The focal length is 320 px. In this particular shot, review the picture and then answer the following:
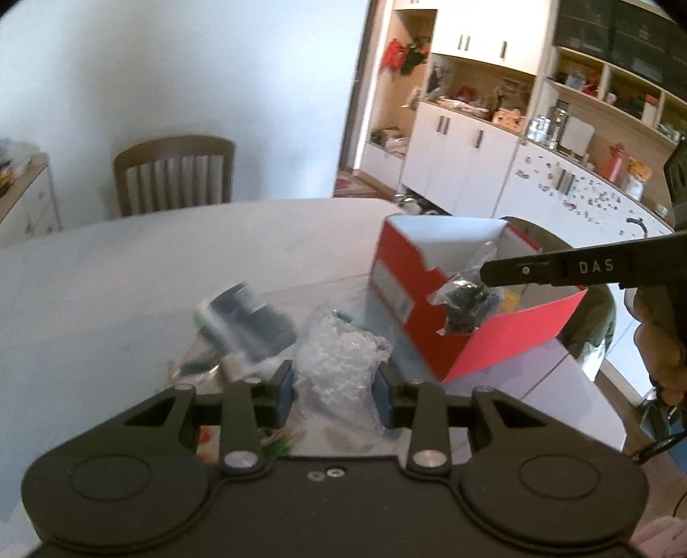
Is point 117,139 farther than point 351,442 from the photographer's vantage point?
Yes

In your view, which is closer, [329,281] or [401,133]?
[329,281]

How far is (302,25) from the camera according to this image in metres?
0.89

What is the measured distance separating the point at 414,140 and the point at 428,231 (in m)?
2.25

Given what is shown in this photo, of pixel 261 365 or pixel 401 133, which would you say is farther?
pixel 401 133

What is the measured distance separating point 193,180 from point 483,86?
2.21 meters

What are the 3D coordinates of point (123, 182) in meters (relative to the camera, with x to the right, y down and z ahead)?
(-0.706, -0.355, 0.817)

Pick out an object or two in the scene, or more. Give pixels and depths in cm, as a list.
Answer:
- red box (399,296): 39.8 cm
- white table (129,275): 38.1 cm
- wooden chair (176,172): 95.0 cm

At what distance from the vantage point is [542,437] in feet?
0.20

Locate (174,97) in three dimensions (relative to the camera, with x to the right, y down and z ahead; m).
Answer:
(-0.582, -0.683, 0.854)

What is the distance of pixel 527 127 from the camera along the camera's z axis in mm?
1531

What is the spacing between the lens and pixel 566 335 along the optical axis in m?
0.65

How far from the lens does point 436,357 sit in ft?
1.12

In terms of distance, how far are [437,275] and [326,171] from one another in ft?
3.88

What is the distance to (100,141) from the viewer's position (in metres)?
0.77

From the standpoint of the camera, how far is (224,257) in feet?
1.48

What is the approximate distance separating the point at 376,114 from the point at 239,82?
2.08 meters

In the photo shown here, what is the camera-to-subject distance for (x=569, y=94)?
1.30 m
